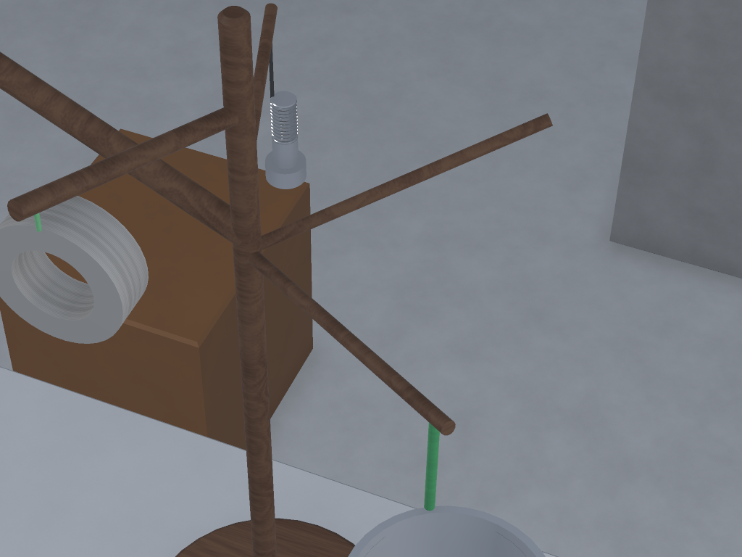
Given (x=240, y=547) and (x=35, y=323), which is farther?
(x=240, y=547)

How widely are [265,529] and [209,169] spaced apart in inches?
48.61

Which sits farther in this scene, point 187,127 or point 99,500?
point 99,500

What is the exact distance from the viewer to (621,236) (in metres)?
2.310

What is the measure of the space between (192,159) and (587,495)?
2.084 feet

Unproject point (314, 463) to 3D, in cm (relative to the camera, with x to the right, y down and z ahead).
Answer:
(-7.1, 23.0, 203.7)

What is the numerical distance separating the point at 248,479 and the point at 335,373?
4.566 feet

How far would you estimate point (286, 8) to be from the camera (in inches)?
107.19

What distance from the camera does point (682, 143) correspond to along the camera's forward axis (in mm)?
2159

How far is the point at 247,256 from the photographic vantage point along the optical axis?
64.7 centimetres

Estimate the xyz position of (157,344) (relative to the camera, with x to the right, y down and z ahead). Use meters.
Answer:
(-0.235, 0.073, 1.797)

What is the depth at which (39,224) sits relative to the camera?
54.0cm

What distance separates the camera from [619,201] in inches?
89.31

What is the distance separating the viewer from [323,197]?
2.389m

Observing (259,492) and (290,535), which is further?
(290,535)

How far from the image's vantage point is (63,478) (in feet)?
3.002

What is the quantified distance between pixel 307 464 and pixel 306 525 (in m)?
1.164
